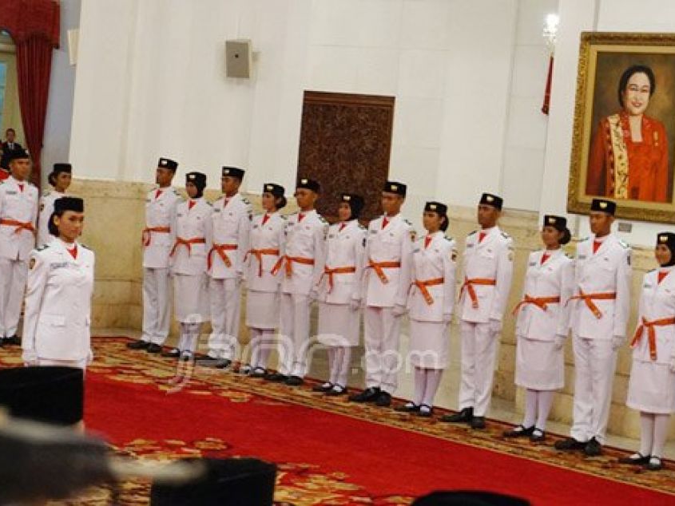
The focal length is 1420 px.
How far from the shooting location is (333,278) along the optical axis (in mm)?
12698

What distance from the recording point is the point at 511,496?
443 centimetres

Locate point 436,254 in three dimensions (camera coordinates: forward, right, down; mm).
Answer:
(11936, 833, 17)

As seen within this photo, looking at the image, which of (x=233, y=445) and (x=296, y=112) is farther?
(x=296, y=112)

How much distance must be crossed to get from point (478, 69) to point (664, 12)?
4523mm

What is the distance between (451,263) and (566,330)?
4.01ft

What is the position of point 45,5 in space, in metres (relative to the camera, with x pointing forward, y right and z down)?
(20.18, -4.17, -3.54)

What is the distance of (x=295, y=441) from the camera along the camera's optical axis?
10.2 metres

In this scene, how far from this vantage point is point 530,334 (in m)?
11.4

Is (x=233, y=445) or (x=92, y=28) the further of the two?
(x=92, y=28)

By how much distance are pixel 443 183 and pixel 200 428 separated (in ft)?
22.4

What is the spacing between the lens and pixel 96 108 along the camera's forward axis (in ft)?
51.0

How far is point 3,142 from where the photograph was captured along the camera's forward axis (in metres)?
18.2

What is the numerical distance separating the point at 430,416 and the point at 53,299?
14.5 feet

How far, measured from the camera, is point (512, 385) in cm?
1319

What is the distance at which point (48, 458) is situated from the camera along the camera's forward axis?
337 cm

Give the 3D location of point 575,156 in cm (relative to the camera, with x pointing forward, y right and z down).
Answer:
(1231, 206, -83)

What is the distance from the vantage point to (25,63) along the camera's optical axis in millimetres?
20371

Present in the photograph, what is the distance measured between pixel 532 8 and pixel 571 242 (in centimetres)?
487

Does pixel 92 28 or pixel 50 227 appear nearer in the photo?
pixel 50 227

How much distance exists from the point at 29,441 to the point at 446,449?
736 cm

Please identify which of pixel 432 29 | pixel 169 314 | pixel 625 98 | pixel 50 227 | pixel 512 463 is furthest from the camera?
pixel 432 29

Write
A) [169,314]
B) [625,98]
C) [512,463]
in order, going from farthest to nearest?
[169,314] → [625,98] → [512,463]
